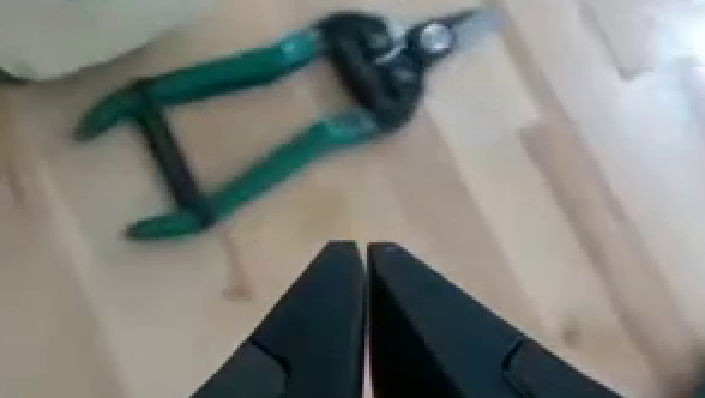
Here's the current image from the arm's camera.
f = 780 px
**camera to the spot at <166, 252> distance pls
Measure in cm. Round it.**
24 cm

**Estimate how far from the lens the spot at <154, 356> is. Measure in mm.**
233 mm

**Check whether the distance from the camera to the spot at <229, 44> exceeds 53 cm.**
No

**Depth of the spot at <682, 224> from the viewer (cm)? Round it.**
31 cm

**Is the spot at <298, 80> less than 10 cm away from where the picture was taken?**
No

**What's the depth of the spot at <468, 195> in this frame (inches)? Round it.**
11 in

